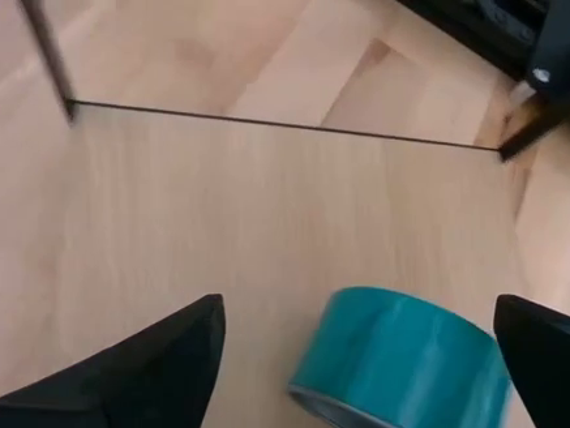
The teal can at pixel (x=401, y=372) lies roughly 0.019 m from the fingertips.
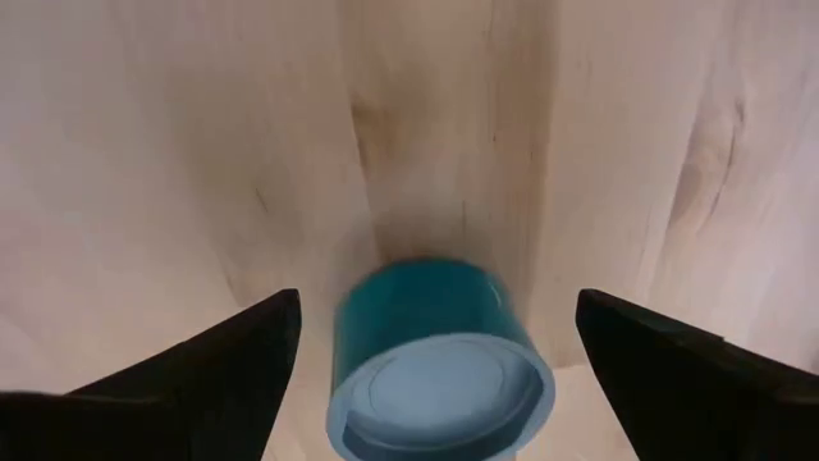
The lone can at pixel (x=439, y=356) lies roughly 0.016 m from the fingertips.
